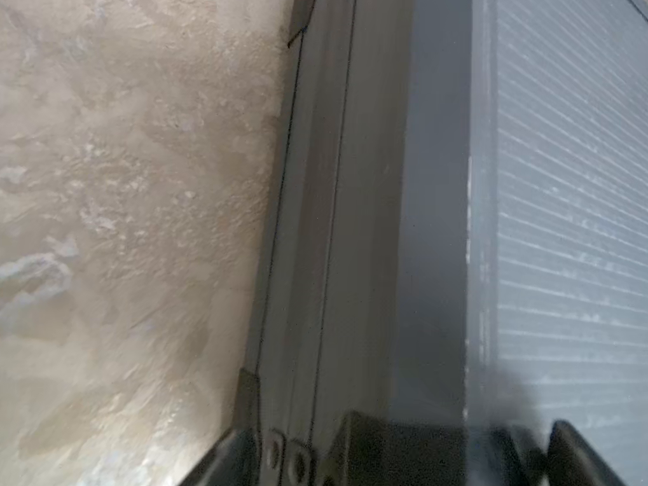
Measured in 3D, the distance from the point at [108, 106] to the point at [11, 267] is 5cm.
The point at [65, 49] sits 14cm from the camera.
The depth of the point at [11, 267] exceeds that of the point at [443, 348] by 6cm.
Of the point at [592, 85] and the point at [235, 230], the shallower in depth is the point at [592, 85].
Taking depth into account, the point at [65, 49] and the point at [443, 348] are 14cm apart.
